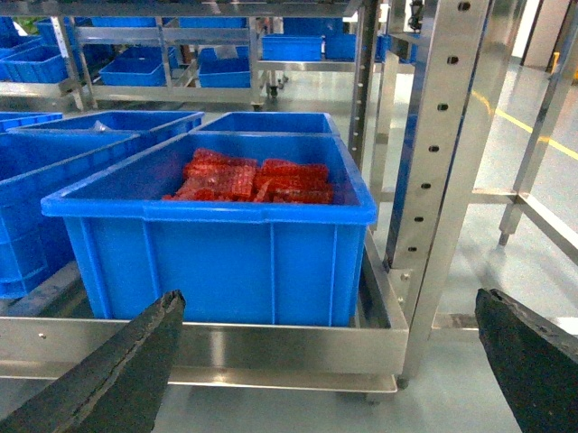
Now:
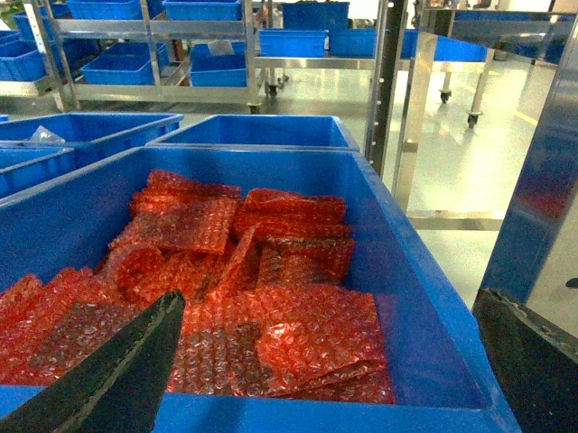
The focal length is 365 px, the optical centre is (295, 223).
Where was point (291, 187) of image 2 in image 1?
[291, 159]
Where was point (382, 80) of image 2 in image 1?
[360, 84]
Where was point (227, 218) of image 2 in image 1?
[250, 177]
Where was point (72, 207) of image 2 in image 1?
[157, 166]
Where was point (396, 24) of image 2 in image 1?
[370, 43]
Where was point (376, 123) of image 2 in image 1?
[357, 118]
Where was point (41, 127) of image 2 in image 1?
[98, 122]
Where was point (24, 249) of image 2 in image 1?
[140, 186]
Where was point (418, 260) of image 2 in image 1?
[354, 178]
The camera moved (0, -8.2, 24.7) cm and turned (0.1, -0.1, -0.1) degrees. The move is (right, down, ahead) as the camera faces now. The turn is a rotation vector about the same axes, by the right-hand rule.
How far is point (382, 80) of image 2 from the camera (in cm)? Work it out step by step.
In image 1: (360, 84)
Lens distortion: small
Without the rotation = (360, 84) rotated by (-0.1, 0.1, 0.1) degrees = (361, 85)
Disparity in x = 361 - 382 = -21 px
Pixels from centre = 361 - 295 = 66 px
Depth = (focal length · move right - pixels from centre · move ahead) / disparity = (365 · 0 - 66 · 24.7) / (-21) = (0 - 1630.2) / (-21) = -1630.2 / (-21) = 77.6 cm
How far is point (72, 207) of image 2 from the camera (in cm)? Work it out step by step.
In image 1: (157, 166)
Lens distortion: small
Without the rotation = (157, 166) rotated by (-0.1, 0.1, 0.1) degrees = (158, 166)
Disparity in x = 158 - 72 = 86 px
Pixels from centre = 158 - 295 = -137 px
Depth = (focal length · move right - pixels from centre · move ahead) / disparity = (365 · 0 - (-137) · 24.7) / 86 = (0 - (-3383.9)) / 86 = 3383.9 / 86 = 39.3 cm
